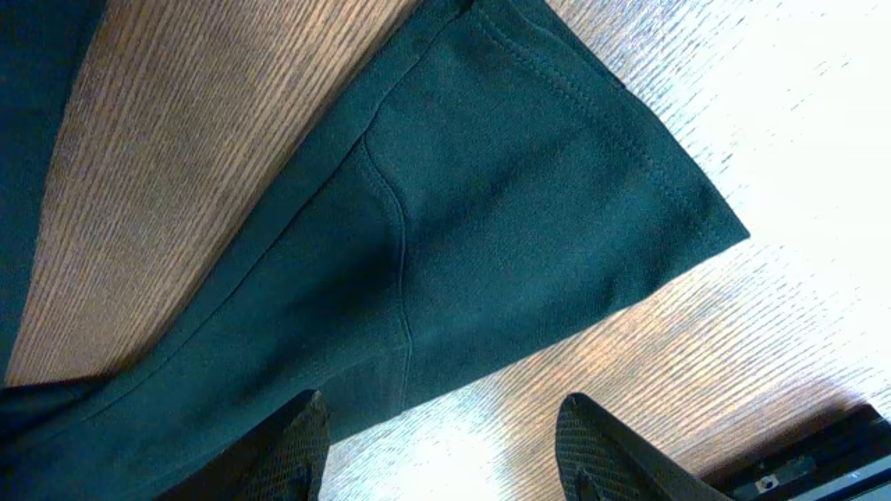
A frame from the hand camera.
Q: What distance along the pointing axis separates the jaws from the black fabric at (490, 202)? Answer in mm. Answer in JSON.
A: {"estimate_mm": 83}
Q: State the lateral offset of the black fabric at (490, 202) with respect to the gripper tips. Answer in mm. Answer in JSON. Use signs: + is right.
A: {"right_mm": 17}
